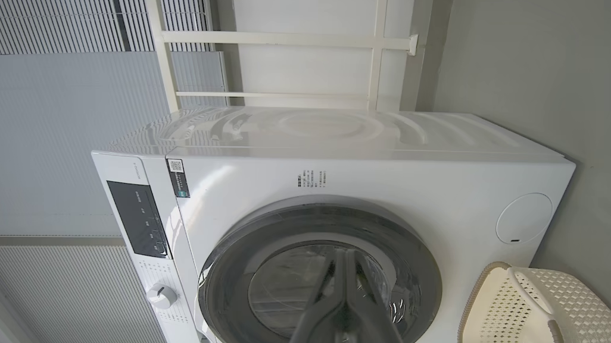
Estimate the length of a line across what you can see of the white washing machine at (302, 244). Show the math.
Physical size ≈ 73.4 cm
Endpoints: (125, 239), (535, 251)
Apparent size = √((535 − 125)² + (251 − 239)²) = 410 px
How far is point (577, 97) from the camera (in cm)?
47.0
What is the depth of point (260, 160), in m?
0.427
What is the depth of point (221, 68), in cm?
105.8
